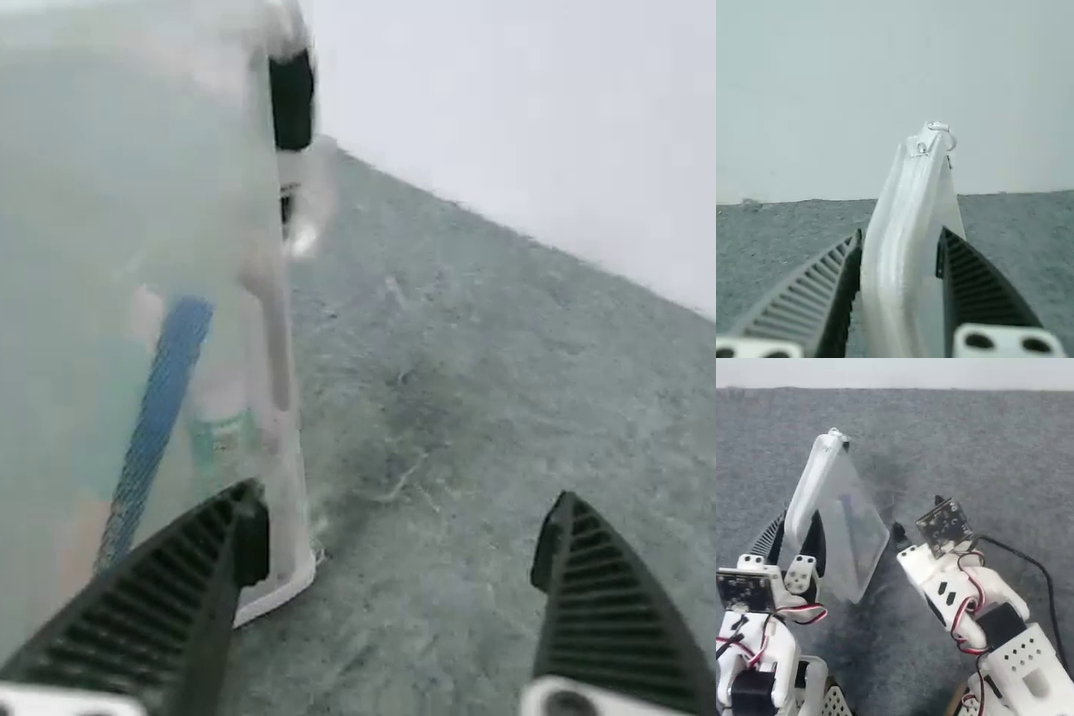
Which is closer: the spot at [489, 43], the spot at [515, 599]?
The spot at [515, 599]

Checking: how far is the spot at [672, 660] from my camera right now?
8 centimetres

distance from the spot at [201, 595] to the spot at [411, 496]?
20 centimetres

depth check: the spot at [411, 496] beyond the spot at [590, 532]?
Yes

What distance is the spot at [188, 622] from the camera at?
10 centimetres

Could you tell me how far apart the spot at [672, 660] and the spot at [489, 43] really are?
40 centimetres

